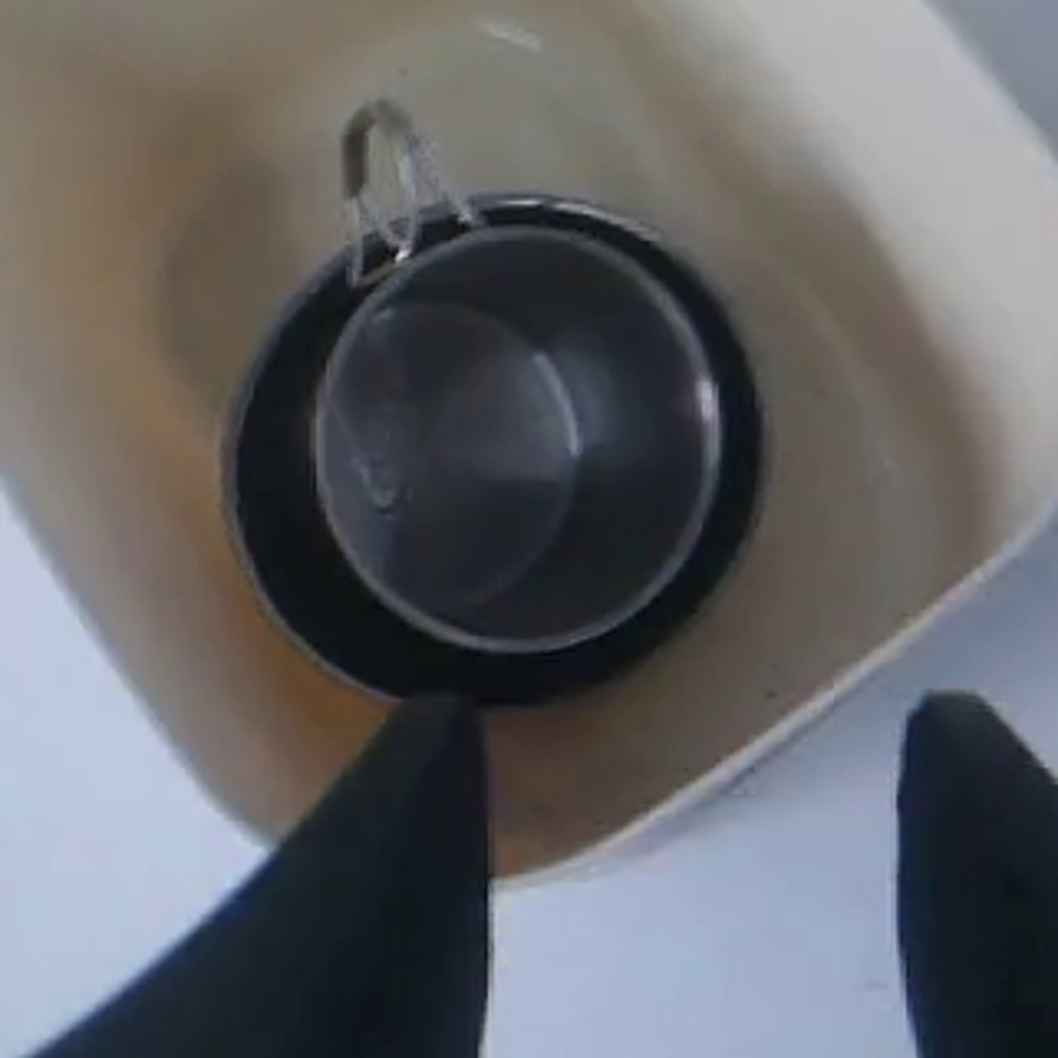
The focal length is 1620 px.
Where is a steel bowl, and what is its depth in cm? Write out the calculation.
Location: (285, 568)
Endpoints: (372, 689), (605, 216)
Size in the image = sqrt((605 - 372)^2 + (689 - 216)^2) = 527 px
Real size: about 12.5 cm
Depth = focal length * real size / size in the image = 1620 * 12.5 / 527 = 38.4 cm
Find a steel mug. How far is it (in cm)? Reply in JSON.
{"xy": [515, 436], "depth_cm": 42.5}
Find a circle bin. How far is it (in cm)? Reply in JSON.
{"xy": [1023, 291], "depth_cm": 31.8}
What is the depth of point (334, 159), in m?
0.461
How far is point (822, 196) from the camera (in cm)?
39.4
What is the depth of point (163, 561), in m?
0.332
